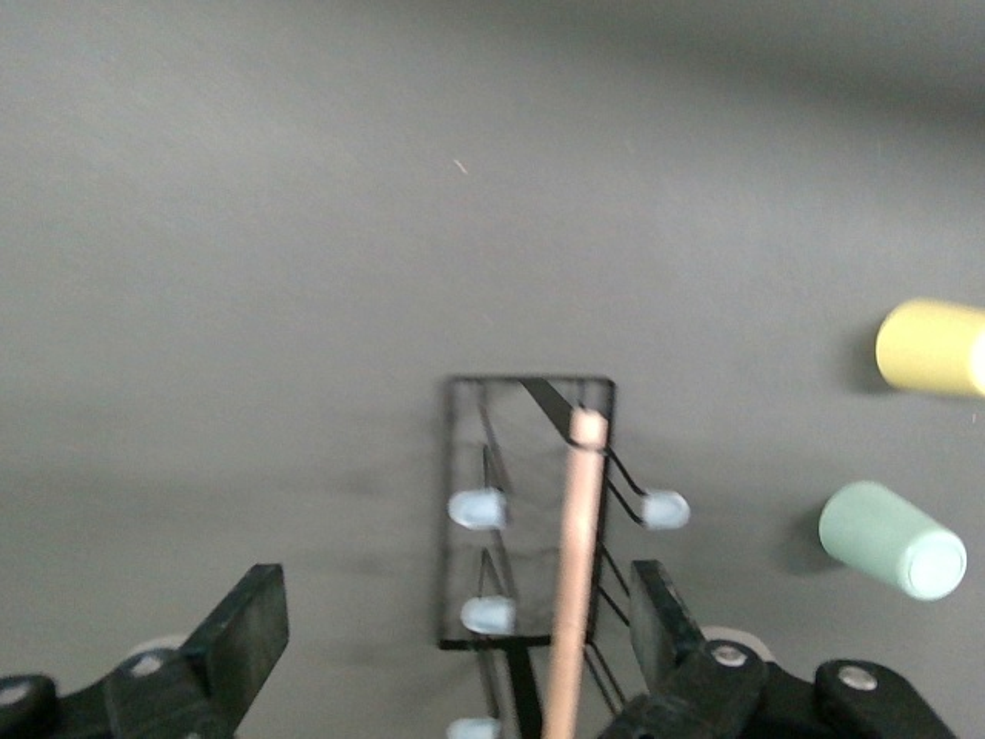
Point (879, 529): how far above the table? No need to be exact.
6 centimeters

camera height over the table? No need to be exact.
46 centimeters

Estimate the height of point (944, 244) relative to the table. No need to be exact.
0 centimeters

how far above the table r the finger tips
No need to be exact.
31 centimeters

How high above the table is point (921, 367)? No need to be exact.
4 centimeters

